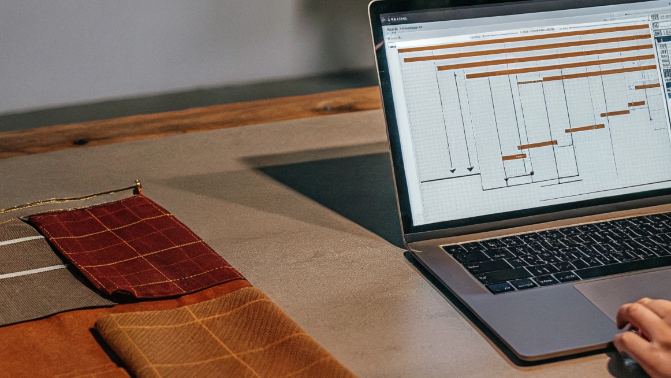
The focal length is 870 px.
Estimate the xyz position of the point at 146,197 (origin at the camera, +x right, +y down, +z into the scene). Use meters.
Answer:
(-0.22, 0.01, 1.02)

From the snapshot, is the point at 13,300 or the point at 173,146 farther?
the point at 173,146

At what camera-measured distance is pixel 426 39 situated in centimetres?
95

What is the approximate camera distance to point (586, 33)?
99 cm

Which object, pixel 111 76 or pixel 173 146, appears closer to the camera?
pixel 173 146

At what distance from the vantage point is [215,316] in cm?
78

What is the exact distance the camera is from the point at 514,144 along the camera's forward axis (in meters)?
0.95

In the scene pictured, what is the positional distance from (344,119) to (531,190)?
447mm

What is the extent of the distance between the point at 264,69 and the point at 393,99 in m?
2.32

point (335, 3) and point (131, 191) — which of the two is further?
point (335, 3)

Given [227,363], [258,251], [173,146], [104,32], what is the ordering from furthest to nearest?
[104,32]
[173,146]
[258,251]
[227,363]

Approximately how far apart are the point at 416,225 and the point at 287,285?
16cm

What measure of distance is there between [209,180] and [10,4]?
1972mm

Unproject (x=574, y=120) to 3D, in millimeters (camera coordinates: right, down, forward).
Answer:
(271, -77, 972)

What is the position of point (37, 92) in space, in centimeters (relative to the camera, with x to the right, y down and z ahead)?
(-99, -32, 291)

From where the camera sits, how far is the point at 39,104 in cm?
292

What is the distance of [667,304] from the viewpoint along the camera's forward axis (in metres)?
0.73

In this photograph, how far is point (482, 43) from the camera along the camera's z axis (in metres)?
0.96

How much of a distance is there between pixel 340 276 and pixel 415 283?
0.25ft

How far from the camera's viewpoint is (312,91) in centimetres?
317

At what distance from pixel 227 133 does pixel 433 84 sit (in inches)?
16.5

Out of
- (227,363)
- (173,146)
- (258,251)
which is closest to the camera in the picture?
(227,363)

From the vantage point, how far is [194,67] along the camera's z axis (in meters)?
3.10
